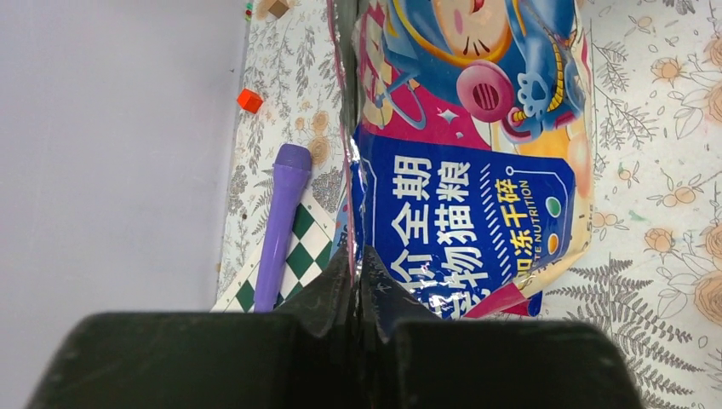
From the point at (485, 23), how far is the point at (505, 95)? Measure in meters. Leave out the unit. 0.037
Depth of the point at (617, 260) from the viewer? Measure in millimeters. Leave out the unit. 300
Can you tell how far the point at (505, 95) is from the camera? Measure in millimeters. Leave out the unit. 192
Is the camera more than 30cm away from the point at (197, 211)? Yes
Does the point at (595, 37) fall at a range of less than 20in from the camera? Yes
